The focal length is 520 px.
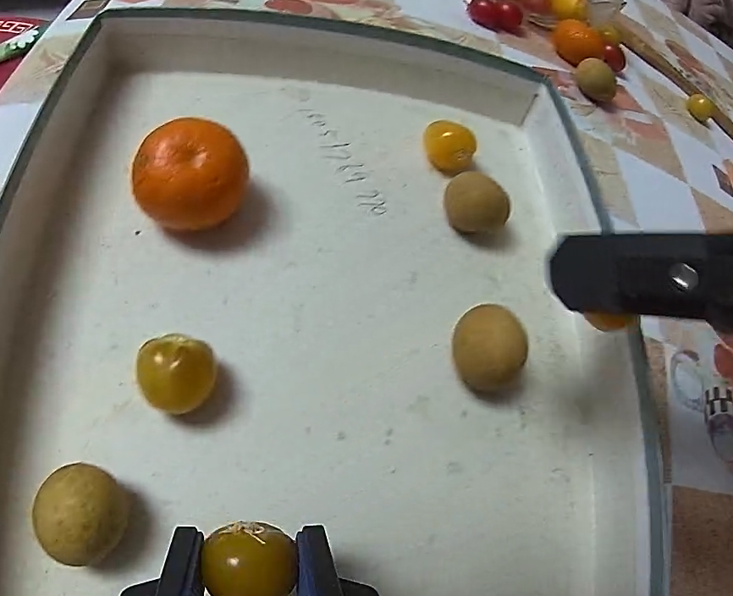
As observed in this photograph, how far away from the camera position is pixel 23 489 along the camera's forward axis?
119 millimetres

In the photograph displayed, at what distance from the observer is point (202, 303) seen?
0.161 m

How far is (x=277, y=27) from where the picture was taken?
21.0 cm

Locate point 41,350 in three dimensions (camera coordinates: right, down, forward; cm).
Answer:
(-10.2, 1.3, 14.1)

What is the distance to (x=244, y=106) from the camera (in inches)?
8.41

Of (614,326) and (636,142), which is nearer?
(614,326)

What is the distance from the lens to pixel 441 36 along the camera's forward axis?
11.25 inches

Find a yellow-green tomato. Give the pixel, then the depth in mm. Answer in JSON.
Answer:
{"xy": [250, 571], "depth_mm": 97}

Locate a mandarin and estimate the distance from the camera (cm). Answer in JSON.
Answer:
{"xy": [191, 173], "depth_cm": 15.0}

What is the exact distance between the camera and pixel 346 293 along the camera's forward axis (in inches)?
6.92

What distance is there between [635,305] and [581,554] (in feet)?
0.316

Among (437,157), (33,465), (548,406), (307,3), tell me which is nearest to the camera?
(33,465)

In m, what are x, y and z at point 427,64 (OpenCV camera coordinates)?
(0.033, -0.111, 0.230)

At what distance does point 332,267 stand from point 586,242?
8.9 centimetres

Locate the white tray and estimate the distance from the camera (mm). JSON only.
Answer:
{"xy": [331, 439], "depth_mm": 150}

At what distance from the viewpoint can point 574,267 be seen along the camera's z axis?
122 millimetres

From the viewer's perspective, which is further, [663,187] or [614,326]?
[663,187]

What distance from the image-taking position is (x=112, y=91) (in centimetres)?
20.6

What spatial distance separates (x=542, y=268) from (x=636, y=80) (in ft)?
0.830

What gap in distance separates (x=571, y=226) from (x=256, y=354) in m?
0.141
